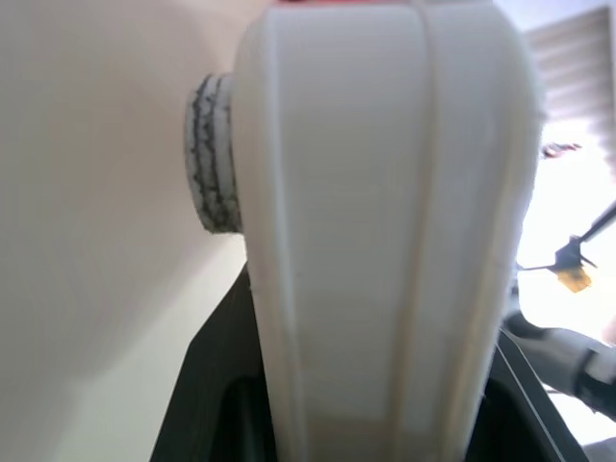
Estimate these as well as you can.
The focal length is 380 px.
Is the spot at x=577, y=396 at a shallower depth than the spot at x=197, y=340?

no

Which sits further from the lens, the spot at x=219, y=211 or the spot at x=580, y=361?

spot at x=580, y=361

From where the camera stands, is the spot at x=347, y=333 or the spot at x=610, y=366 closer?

spot at x=347, y=333

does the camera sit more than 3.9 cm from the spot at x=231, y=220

yes

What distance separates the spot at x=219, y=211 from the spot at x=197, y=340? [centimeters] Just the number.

2.3

